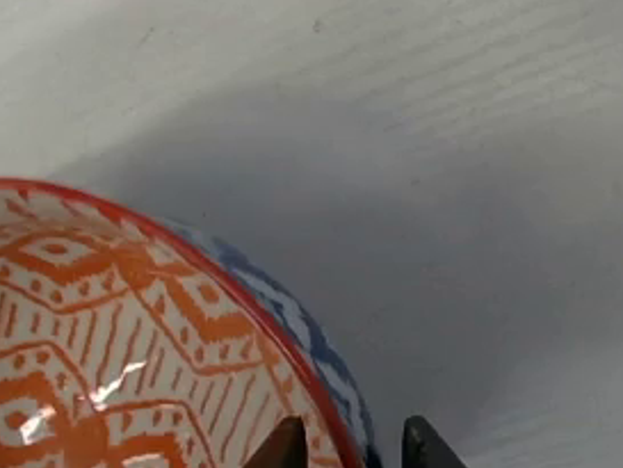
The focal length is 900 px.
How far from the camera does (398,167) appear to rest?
0.549ft

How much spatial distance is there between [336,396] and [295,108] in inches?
2.25

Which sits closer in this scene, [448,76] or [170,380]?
[448,76]

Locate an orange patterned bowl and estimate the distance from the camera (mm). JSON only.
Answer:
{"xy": [28, 414], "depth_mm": 183}

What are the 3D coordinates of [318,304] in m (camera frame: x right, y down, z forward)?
(0.002, 0.014, 0.179)

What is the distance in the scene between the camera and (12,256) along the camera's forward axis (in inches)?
6.69

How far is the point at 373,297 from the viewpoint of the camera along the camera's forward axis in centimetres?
17.5

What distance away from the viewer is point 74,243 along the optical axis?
0.556ft

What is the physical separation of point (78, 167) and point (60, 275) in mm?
27

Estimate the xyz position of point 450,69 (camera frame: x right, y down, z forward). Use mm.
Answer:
(25, -29, 160)

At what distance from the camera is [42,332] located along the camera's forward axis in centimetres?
17.9

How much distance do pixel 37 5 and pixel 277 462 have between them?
0.362 ft

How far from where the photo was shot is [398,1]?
0.161m

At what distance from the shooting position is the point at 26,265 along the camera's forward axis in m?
0.172

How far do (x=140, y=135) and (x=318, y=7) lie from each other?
0.045m

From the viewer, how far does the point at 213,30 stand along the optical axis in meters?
0.174
